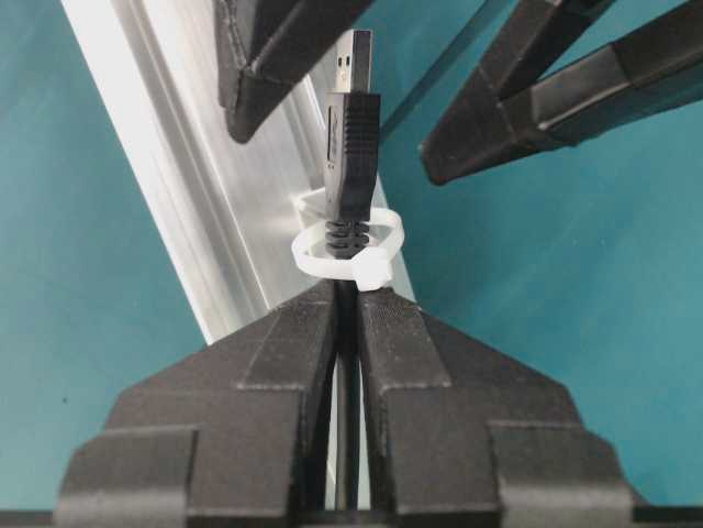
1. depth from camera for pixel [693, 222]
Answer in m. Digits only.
0.255
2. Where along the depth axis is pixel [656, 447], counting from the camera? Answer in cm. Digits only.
28.1
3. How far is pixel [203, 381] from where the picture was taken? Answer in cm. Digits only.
9.6
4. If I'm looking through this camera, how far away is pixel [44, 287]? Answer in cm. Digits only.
20.3
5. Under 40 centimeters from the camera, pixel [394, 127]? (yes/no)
yes
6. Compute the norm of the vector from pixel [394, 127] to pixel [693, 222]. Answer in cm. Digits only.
11.9
